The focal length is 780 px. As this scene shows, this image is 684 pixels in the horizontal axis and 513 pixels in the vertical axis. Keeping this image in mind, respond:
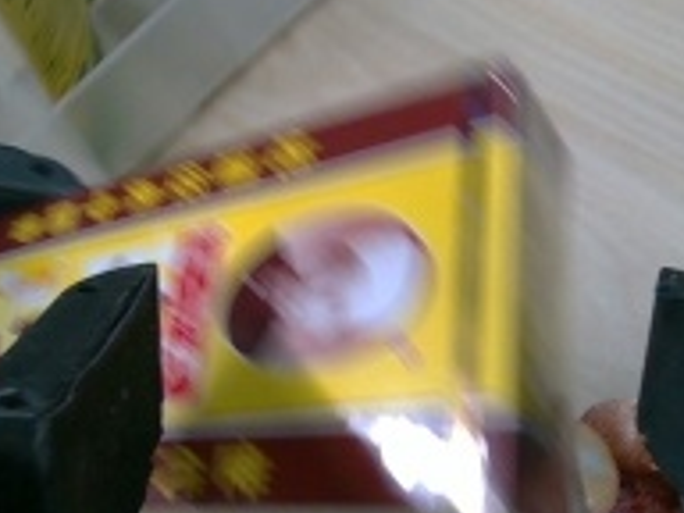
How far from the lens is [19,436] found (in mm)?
63

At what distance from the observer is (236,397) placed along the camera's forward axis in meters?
0.110

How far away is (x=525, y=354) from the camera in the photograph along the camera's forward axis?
0.307 ft

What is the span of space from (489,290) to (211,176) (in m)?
0.057

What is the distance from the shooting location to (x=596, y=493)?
0.608ft

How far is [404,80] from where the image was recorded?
290mm

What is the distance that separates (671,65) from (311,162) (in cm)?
17.7

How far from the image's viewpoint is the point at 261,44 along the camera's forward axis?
0.322 meters

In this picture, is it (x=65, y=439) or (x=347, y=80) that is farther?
(x=347, y=80)

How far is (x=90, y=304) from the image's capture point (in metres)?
0.083

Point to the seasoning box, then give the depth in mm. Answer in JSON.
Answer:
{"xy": [258, 318], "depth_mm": 113}

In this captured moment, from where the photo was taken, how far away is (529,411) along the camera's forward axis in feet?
0.298

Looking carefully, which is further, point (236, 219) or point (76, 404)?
point (236, 219)

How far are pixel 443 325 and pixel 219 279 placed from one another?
4.0 cm

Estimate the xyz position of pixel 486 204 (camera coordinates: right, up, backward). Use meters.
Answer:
(0.019, 0.007, -0.100)

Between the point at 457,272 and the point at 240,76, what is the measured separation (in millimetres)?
245

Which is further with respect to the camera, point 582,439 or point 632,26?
point 632,26

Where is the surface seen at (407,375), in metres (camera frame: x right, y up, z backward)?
(0.008, -0.015, -0.097)
